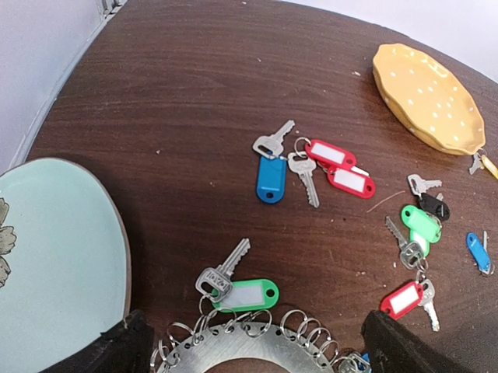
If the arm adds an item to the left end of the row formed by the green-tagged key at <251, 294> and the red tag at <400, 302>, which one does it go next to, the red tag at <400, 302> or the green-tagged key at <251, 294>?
the green-tagged key
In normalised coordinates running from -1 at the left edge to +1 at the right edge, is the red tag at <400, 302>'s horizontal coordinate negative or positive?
positive
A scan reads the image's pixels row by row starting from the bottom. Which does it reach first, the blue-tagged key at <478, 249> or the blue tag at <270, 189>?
the blue-tagged key
